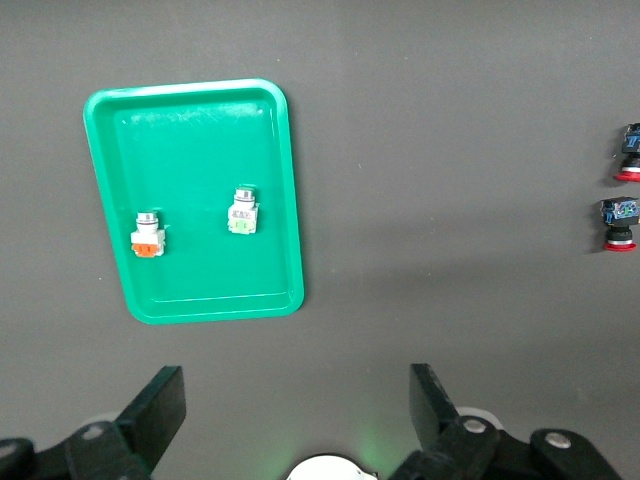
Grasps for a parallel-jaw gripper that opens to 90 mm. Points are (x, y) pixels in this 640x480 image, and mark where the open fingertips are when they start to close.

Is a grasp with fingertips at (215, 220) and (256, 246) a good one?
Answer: No

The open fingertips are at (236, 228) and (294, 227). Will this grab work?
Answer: No

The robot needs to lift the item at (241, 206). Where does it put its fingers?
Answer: [[224, 206], [265, 212]]

